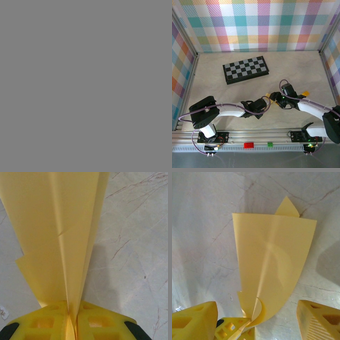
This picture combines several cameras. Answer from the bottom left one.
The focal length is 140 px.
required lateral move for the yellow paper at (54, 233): Left.
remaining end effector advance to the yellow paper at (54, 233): 2.4 centimeters.
